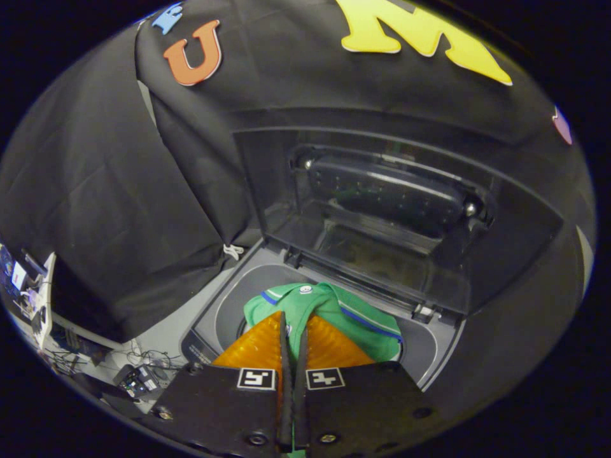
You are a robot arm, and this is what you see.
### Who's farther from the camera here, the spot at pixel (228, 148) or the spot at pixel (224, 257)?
I think the spot at pixel (224, 257).

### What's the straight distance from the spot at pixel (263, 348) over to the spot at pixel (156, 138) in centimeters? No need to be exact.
Around 86 centimeters.

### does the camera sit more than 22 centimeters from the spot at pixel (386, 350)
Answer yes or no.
No.

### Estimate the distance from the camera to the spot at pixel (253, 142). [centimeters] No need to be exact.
I'd say 21 centimeters.

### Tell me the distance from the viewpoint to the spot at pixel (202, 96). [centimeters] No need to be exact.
It's roughly 49 centimeters from the lens.

